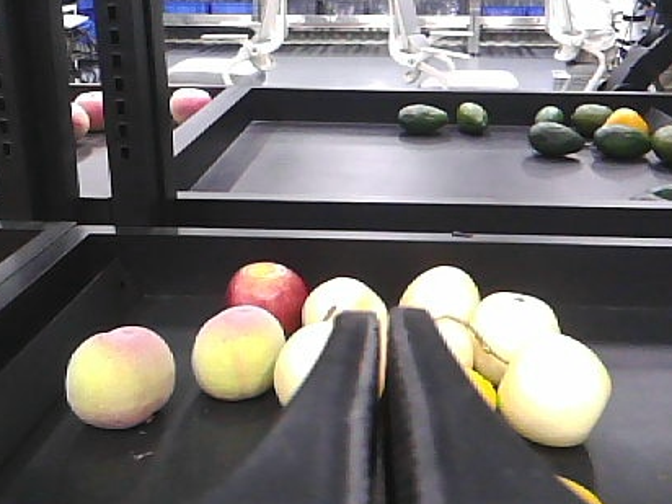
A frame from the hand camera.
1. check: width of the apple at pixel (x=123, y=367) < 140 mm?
yes
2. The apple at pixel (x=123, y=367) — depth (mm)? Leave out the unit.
615
